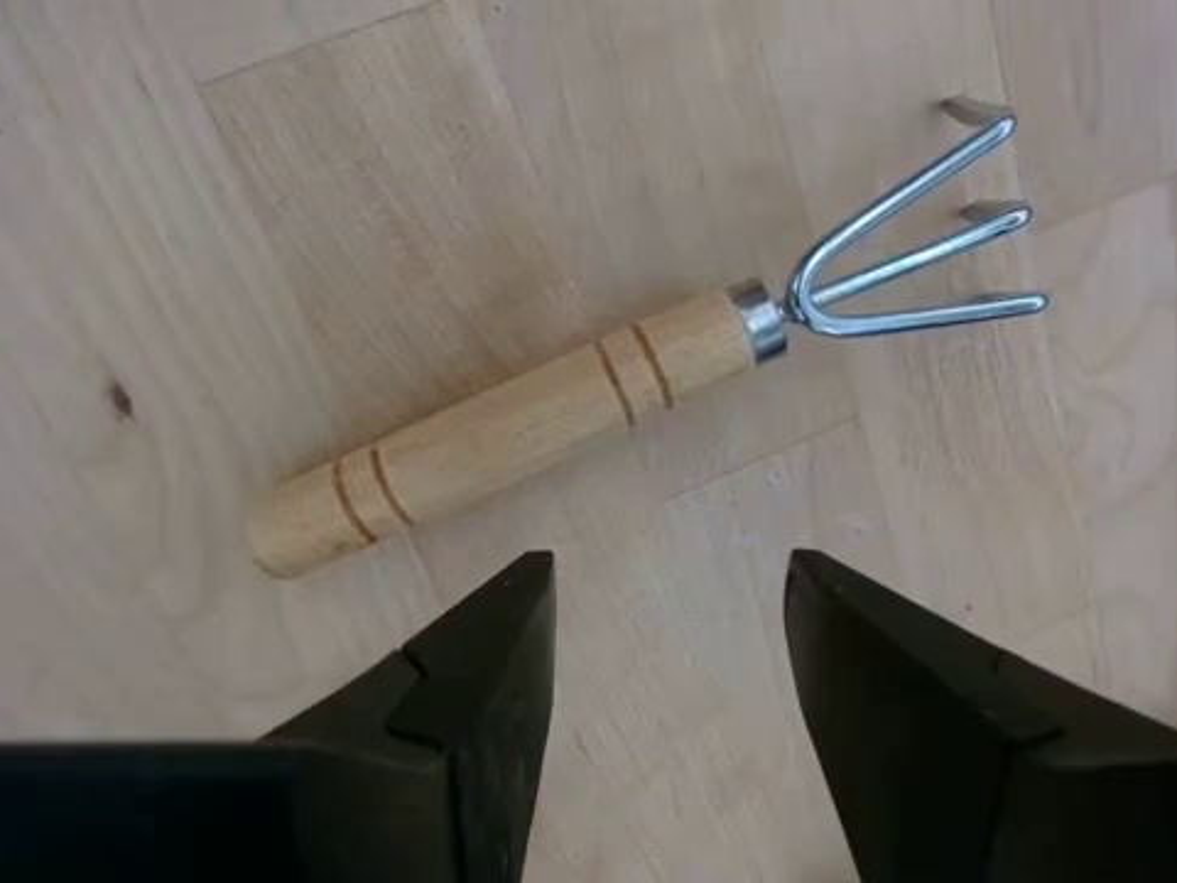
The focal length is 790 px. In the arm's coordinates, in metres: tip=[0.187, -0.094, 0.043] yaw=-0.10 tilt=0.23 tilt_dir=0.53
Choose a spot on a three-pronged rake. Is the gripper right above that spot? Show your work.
Three-pronged rake: pixel (611, 405)
Spot straight below the gripper: (595, 485)
Error right in the image ≈ -0.002 m
Error up in the image ≈ 0.020 m
Image right, in the arm's axes = (cos(yaw), sin(yaw)) = (cos(-0.10), sin(-0.10)) = (0.995, -0.100)
Image up, in the arm's axes = (-sin(yaw), cos(yaw)) = (0.100, 0.995)
Move = error right × image right + error up × image up = -0.002 × (0.995, -0.100) + 0.020 × (0.100, 0.995) = (0.000, 0.020) m
New position = tip + move = (0.187, -0.094) + (0.000, 0.020) = (0.187, -0.074) m
Length of the move = √(0.000² + 0.020²) = 0.02000 m
Lined up (within 0.02 m)? 0.02000 ≥ 0.02, so no
